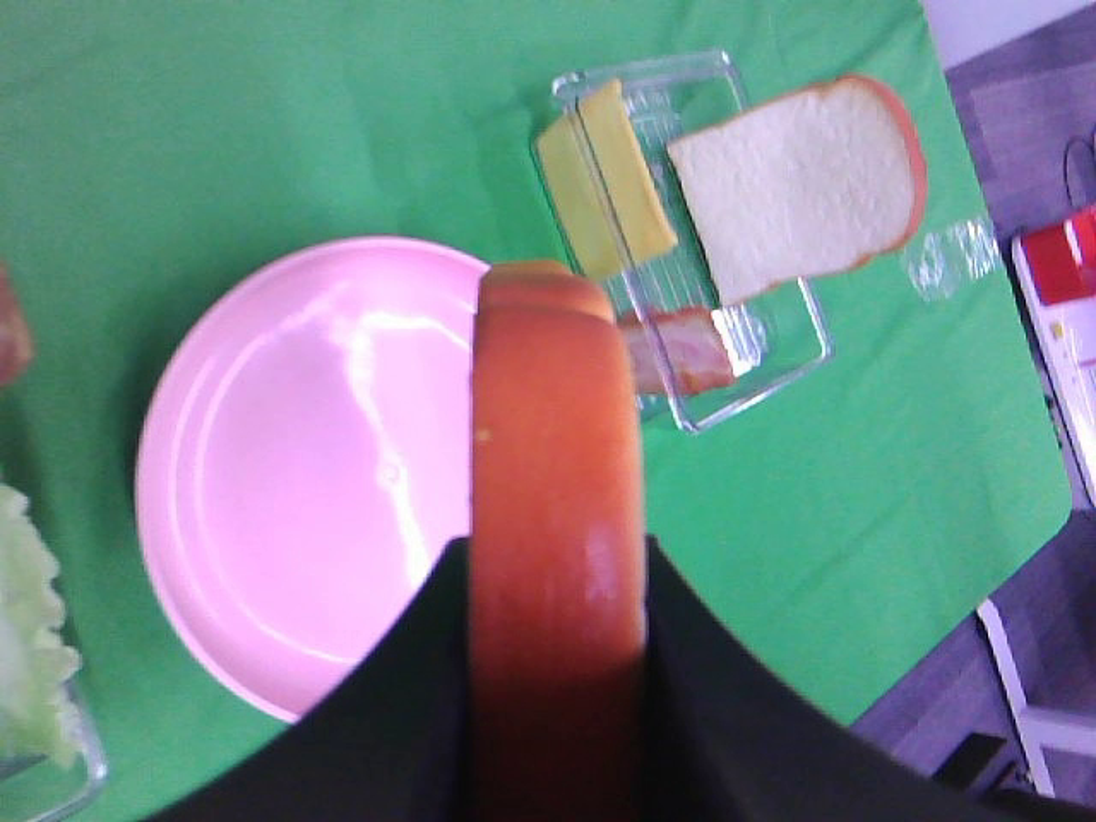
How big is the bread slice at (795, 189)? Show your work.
True span ≈ 12.7 cm
Edges: (696, 225), (918, 145)
Span in the image = √((918 − 696)² + (225 − 145)²) = 236 px
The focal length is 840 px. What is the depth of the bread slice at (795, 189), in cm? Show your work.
Distance from the camera = focal length × true span ÷ span in the image = 840 × 12.7 ÷ 236 = 45.2 cm
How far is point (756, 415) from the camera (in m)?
0.525
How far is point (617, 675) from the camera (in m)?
0.085
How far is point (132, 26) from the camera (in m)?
0.350
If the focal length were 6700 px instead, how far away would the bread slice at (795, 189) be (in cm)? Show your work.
Distance from the camera = focal length × true span ÷ span in the image = 6700 × 12.7 ÷ 236 = 360.6 cm
